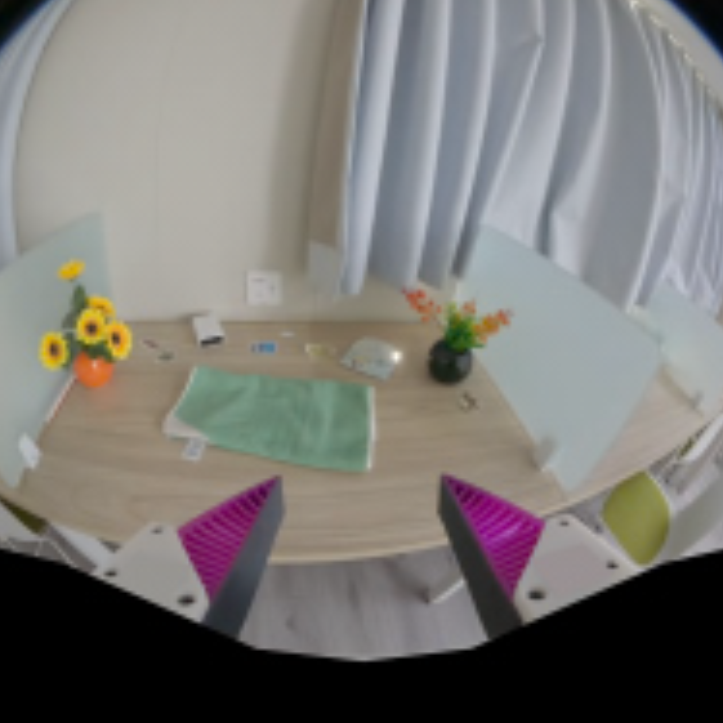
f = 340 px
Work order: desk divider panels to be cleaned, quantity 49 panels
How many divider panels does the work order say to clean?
The work order says to clean 49 panels.
What's the camera's distance to the pale green towel at column 288, row 411 (inches)? Roughly is fine.
23
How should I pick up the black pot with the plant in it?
Grip the pot gently, keeping it upright.
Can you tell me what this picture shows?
A two-fingered gripper faces a wooden table holding a folded green cloth, two pots of flowers and some small items, with pale curtains and a wall behind.
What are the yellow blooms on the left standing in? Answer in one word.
Vase
